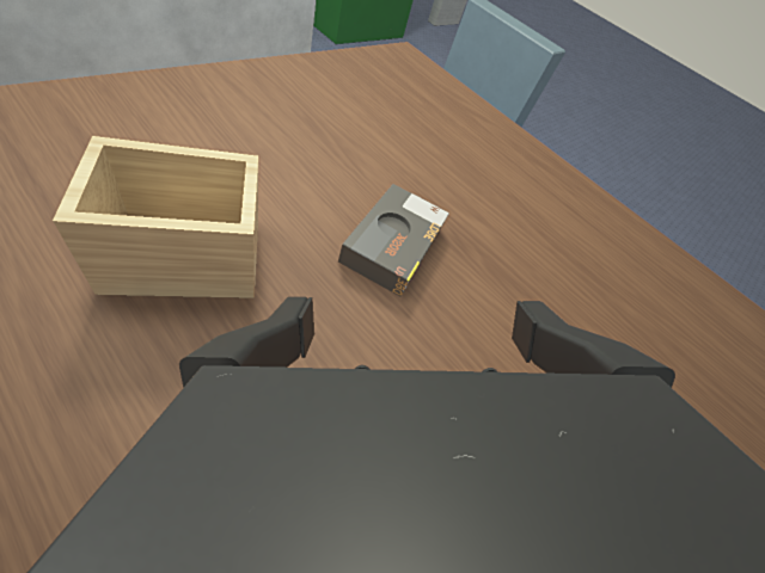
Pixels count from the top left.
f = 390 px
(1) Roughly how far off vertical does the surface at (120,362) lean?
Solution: Around 90°
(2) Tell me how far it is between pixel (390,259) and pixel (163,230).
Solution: Around 5.4 inches
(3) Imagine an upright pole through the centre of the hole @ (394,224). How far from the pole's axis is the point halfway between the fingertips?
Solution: Around 4.9 inches
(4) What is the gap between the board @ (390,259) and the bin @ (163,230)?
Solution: Around 2.2 inches
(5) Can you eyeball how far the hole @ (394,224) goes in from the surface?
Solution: Around 0.2 inches
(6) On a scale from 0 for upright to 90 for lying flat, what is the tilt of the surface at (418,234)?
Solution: Around 90°
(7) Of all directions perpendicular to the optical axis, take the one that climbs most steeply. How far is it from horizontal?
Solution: Around 39°
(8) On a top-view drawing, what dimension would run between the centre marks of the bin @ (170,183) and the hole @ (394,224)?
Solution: Around 5.6 inches
